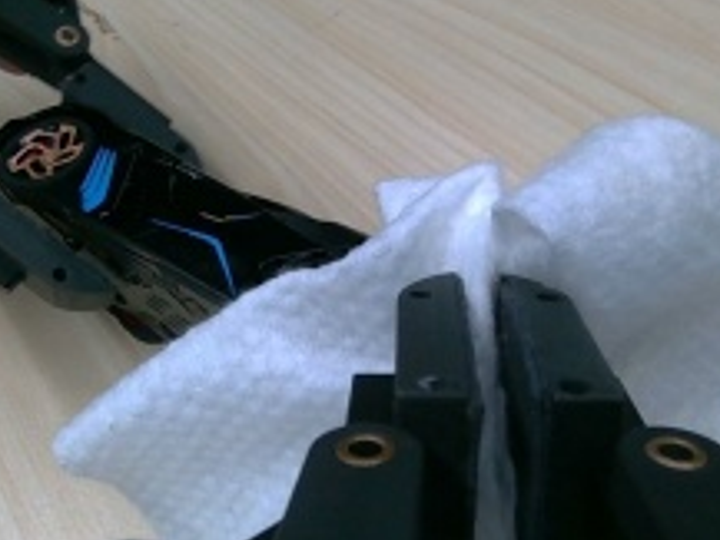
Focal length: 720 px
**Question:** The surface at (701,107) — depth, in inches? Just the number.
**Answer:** 9.0

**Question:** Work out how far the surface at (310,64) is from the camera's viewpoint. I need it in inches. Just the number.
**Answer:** 10.9

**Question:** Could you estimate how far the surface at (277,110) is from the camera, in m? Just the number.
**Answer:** 0.262

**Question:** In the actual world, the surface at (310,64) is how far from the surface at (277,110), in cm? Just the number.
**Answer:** 2.7

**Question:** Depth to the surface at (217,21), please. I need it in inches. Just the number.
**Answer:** 12.0

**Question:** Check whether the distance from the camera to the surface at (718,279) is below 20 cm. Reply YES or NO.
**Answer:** YES

